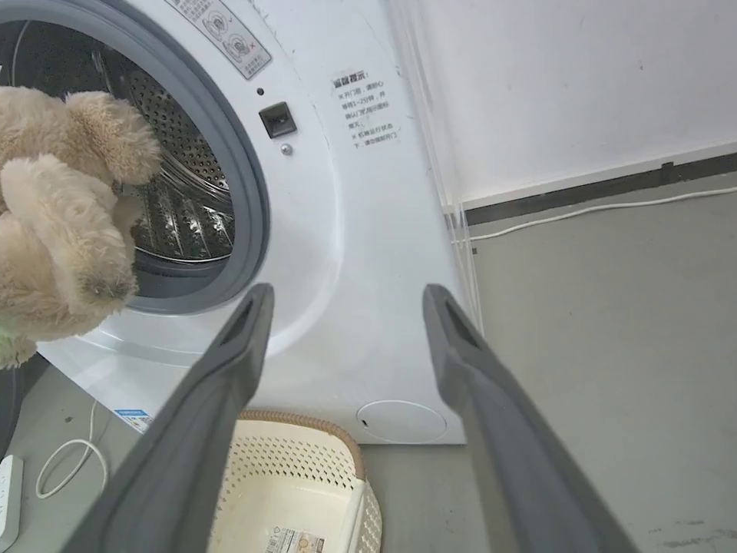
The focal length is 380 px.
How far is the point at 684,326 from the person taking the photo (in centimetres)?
56.9

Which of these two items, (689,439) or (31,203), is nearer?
(31,203)

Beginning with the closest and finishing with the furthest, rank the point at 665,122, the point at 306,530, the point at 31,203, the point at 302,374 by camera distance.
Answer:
the point at 31,203
the point at 302,374
the point at 306,530
the point at 665,122

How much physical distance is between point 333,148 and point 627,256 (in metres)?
0.651

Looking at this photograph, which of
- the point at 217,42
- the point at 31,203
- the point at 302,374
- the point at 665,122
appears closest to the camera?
the point at 31,203

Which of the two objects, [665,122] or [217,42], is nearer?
[217,42]

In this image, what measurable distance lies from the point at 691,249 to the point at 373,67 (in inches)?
27.49

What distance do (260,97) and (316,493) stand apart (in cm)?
52.4

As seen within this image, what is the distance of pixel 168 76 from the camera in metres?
0.252

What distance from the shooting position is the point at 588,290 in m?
0.669

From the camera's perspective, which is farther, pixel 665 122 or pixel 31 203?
pixel 665 122

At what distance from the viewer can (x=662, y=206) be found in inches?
29.63

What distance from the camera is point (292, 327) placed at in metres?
0.411

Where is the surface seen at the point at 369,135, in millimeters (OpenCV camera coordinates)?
(0, -94, 250)

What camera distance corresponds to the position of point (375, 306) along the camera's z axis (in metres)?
0.353

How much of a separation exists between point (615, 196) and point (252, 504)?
888 millimetres

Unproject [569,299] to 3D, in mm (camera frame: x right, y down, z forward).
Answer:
(338, 39, 668)

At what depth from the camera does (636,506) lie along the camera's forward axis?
0.430 meters

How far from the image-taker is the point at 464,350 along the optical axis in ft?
0.289

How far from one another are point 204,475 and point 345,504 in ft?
1.762

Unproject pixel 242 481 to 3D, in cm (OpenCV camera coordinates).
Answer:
(-19.8, 32.2, 57.4)

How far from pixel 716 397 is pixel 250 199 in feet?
1.969

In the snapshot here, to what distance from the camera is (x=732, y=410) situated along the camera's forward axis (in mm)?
469
